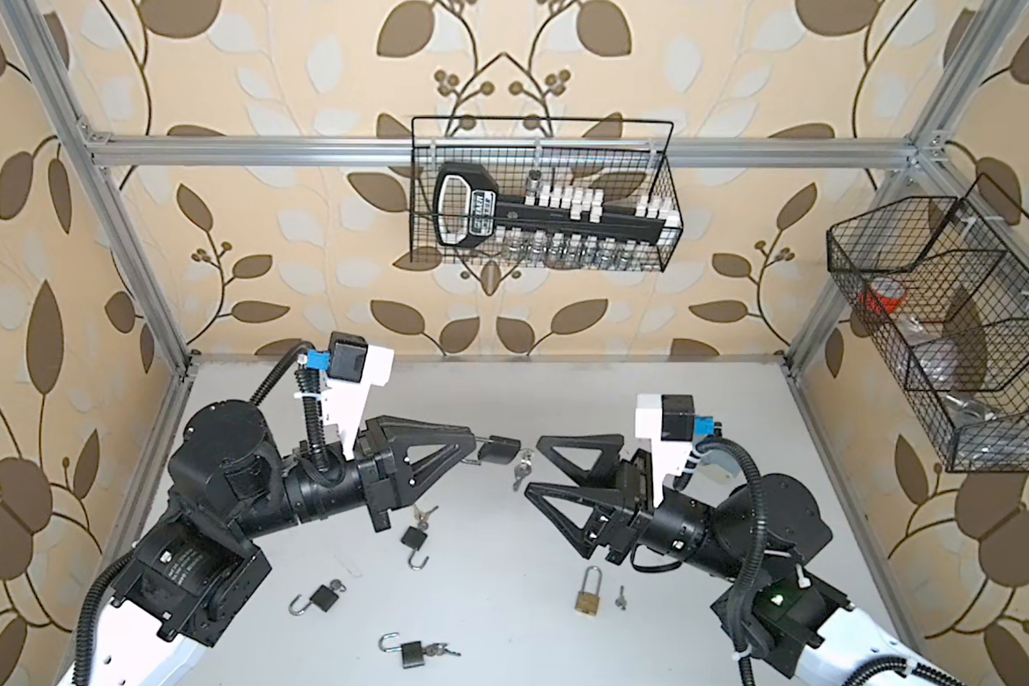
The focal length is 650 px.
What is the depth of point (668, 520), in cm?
55.7
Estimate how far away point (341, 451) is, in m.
0.497
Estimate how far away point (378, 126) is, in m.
0.927
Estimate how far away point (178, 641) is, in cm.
43.5
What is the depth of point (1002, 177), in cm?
79.5
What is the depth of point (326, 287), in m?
1.143
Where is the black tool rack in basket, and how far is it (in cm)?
(545, 220), 86.5 cm
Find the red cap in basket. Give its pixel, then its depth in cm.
(886, 295), 89.2 cm
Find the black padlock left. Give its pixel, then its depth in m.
(322, 598), 0.932 m
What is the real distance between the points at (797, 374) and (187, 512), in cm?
118.2
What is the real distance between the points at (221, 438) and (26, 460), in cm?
56.7
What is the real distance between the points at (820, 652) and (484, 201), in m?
0.631
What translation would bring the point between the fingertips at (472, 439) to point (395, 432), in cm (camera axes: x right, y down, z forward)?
-6.2, -0.6, -3.6
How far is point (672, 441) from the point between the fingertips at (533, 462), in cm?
12.3
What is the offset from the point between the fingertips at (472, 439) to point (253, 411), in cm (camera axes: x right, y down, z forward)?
-15.6, -2.2, -9.6
